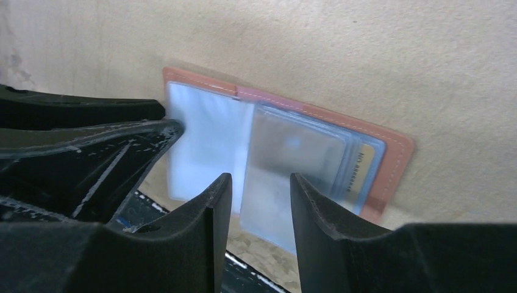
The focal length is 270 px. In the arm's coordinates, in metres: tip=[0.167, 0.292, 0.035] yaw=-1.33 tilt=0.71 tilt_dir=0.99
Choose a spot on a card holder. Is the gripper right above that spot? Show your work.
Card holder: pixel (261, 137)
Going straight down, the gripper lands at: (275, 165)
Gap right in the picture ≈ -0.010 m
Gap up in the picture ≈ 0.017 m
Picture right, in the arm's axes = (cos(yaw), sin(yaw)) = (cos(-1.33), sin(-1.33)) = (0.238, -0.971)
Picture up, in the arm's axes = (-sin(yaw), cos(yaw)) = (0.971, 0.238)
Move = gap right × picture right + gap up × picture up = -0.010 × (0.238, -0.971) + 0.017 × (0.971, 0.238) = (0.014, 0.014) m
Goal = tip + move = (0.167, 0.292) + (0.014, 0.014) = (0.181, 0.306) m
Distance to move = √(0.014² + 0.014²) = 0.01980 m
Lined up (within 0.02 m)? 0.01980 < 0.02, so yes
